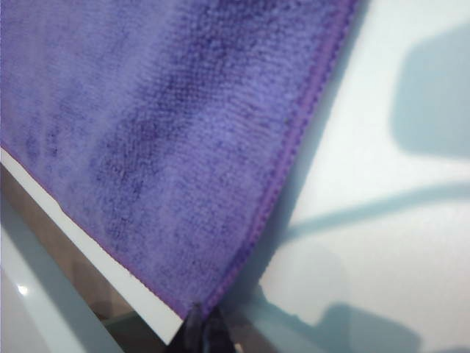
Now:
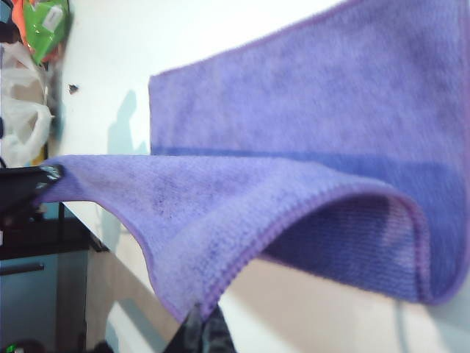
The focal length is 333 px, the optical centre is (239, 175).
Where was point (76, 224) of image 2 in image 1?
out of view
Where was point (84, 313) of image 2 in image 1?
out of view
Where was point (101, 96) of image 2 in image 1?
out of view
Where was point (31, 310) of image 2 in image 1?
out of view
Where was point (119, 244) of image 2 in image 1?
out of view
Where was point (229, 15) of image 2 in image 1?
out of view
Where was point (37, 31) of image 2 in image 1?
out of view
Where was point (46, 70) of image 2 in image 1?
out of view
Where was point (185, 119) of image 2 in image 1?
out of view
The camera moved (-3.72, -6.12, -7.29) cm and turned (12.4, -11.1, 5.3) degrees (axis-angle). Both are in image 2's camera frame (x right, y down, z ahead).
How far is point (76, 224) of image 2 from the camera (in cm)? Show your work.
Match in image 1: out of view, so can't triangulate
Depth ≈ 270.0 cm
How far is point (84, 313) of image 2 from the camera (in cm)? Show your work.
Match in image 1: out of view, so can't triangulate
Depth ≈ 305.0 cm
